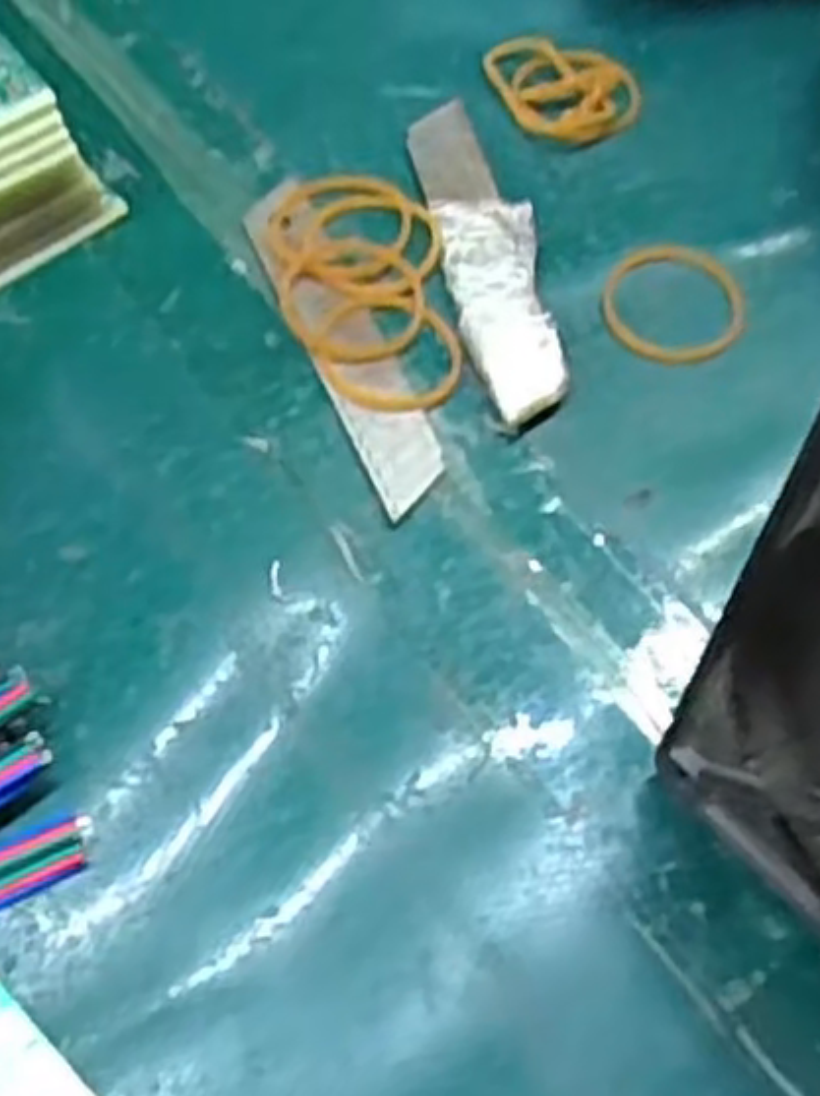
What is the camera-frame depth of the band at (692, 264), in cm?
31.0
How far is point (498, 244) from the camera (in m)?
0.309
